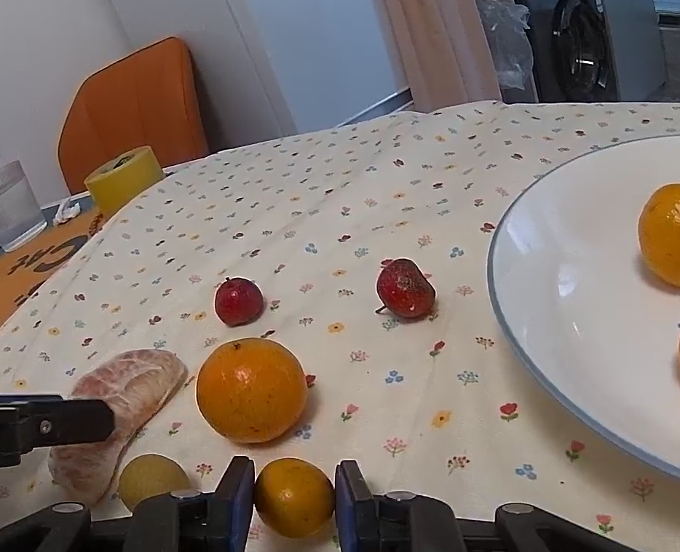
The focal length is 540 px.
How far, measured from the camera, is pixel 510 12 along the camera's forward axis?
1290 millimetres

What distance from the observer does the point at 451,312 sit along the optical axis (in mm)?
237

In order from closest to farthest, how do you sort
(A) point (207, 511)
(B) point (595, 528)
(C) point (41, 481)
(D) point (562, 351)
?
(A) point (207, 511)
(B) point (595, 528)
(D) point (562, 351)
(C) point (41, 481)

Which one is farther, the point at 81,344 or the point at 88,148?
the point at 88,148

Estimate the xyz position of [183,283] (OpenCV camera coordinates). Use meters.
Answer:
(-0.099, 0.004, 0.337)

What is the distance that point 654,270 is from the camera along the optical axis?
0.643 ft

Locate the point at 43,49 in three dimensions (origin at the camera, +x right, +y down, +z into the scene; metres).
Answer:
(-0.721, -0.595, 1.131)

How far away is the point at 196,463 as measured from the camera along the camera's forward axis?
0.205 meters

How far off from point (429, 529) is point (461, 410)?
107mm

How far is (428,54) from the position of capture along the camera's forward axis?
1.145 metres

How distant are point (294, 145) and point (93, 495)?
0.401 meters

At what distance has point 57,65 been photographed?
116.7 cm

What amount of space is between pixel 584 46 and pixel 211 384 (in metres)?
1.879

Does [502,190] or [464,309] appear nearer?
[464,309]

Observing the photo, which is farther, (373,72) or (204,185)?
(373,72)

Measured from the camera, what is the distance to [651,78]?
2083mm

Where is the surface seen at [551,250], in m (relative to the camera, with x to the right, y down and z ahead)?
(0.087, -0.012, 0.212)

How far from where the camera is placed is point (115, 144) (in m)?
1.172

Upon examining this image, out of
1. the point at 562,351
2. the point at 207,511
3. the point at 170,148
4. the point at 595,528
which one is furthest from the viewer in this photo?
the point at 170,148

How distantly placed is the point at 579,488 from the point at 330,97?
39.79 inches

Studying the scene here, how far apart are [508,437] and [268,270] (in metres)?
0.184

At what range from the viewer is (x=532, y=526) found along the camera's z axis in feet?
0.262

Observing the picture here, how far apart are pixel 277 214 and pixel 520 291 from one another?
0.762 feet
